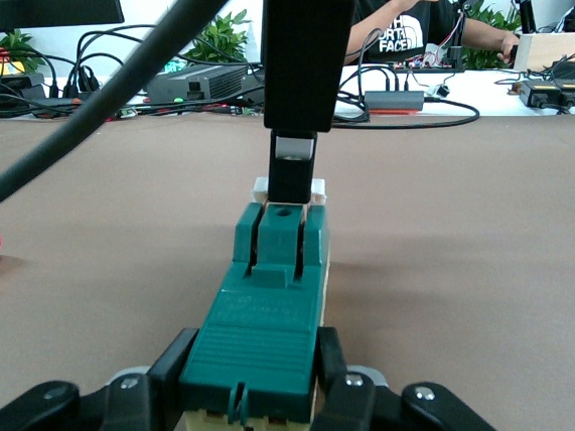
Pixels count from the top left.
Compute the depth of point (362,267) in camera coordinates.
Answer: ~23.2cm
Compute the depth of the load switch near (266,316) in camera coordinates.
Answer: ~15.0cm
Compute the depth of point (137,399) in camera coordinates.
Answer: ~10.6cm
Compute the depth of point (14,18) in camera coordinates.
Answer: ~76.1cm
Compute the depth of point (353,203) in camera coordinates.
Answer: ~31.3cm
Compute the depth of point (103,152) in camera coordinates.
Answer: ~47.4cm
